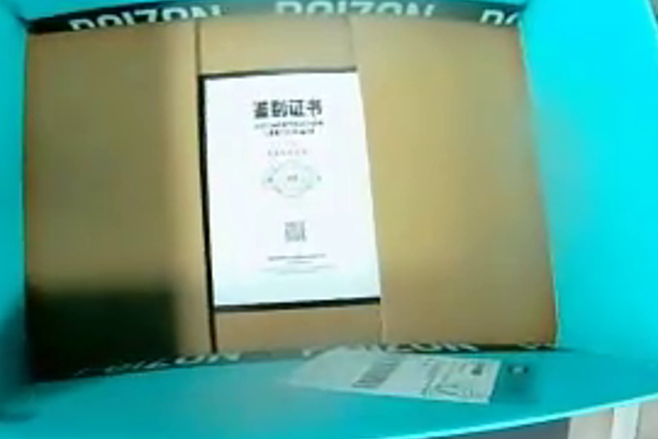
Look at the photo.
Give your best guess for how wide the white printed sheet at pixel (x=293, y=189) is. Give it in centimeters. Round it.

approx. 11 centimeters

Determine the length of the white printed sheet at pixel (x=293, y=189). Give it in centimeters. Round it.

approx. 17 centimeters

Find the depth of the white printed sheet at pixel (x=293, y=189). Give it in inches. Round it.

approx. 14 inches

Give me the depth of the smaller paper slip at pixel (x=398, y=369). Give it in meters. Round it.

approx. 0.27 meters

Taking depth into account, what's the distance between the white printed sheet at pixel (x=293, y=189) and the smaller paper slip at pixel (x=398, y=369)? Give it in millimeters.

approx. 146 millimeters

